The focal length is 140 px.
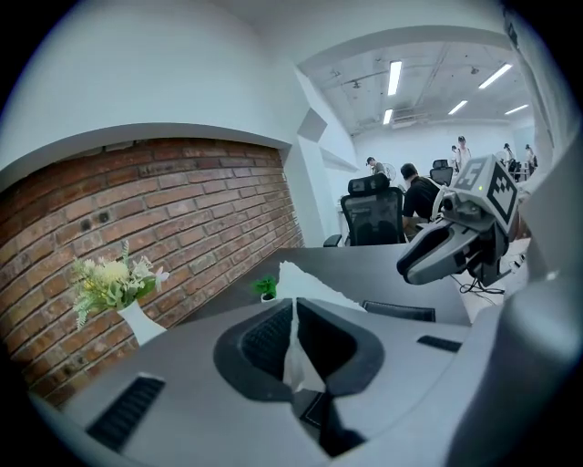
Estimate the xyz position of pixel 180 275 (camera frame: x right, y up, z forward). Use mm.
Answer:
(-411, -157, 418)

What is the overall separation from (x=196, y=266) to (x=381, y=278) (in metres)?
0.659

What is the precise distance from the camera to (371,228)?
1033mm

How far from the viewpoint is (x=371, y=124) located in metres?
3.890

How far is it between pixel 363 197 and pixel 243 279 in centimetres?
110.8

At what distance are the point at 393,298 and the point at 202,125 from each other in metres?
0.838

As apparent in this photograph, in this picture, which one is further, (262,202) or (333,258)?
(262,202)

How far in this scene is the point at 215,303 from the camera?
0.463m

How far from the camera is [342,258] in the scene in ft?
1.808

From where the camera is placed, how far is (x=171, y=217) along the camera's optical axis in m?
0.410

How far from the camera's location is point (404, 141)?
3.409m

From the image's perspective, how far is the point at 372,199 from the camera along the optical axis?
1054mm

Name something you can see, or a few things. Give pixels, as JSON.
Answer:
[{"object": "tissue", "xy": [294, 357]}]

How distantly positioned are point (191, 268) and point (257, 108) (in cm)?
88.6

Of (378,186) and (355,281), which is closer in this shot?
(355,281)

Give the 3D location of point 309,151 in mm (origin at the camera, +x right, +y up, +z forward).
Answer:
(138, 645, 987)

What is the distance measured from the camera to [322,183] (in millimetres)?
1116

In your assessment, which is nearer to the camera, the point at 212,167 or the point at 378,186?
the point at 212,167
